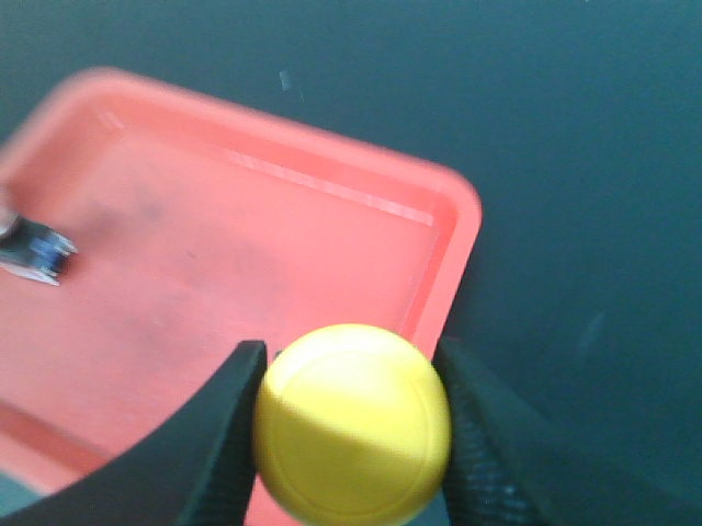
Measured in 3D, the distance from the yellow-capped push-button switch at (351, 421) to the spot at pixel (238, 43) is 0.447 m.
The yellow-capped push-button switch at (351, 421) appears at a camera distance of 0.097 m.
The spot at pixel (494, 212) is farther from the camera than the spot at pixel (108, 422) by 0.054 m.
Along the camera's viewing axis, the spot at pixel (307, 236) is 0.380 m out.
Looking through the camera, the spot at pixel (694, 172) is about 0.386 m away.
